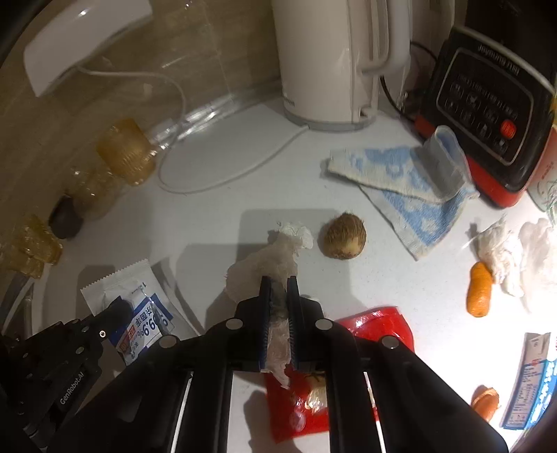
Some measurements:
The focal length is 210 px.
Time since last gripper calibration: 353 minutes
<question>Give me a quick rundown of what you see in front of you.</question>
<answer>I'm looking down at a white counter littered with wrappers, crumpled white material, a cloth and a round brown item. A white appliance and a black and red one stand at the back, and some amber-coloured glassware is on the left. My black gripper reaches in from the bottom of the view.</answer>
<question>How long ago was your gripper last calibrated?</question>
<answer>353 minutes ago</answer>
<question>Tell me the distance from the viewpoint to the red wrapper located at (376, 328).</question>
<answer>5.2 inches.</answer>
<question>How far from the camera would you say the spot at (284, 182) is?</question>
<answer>9.0 inches.</answer>
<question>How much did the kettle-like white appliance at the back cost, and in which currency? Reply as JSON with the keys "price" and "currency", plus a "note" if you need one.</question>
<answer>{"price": null, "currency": null, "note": "I can't tell what it cost from a photo."}</answer>
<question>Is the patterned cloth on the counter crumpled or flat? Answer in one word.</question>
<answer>Crumpled</answer>
